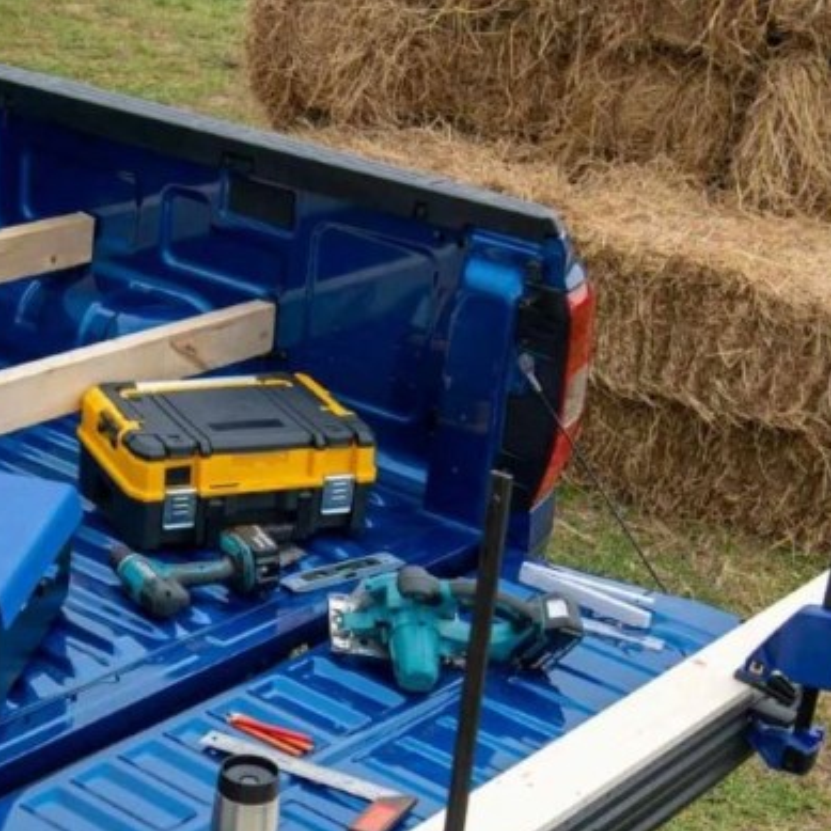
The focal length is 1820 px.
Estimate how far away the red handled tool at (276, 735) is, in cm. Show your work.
Edge pixels: (227, 719), (314, 748)
Physical span across the view ≈ 14.6 cm
Apparent span = √((314 − 227)² + (748 − 719)²) = 92 px
Distance = focal length × physical span ÷ apparent span = 1820 × 14.6 ÷ 92 = 288.8 cm
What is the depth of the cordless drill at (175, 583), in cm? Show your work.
Edge pixels: (119, 581), (298, 553)
Physical span across the view ≈ 32.5 cm
Apparent span = √((298 − 119)² + (581 − 553)²) = 181 px
Distance = focal length × physical span ÷ apparent span = 1820 × 32.5 ÷ 181 = 326.8 cm
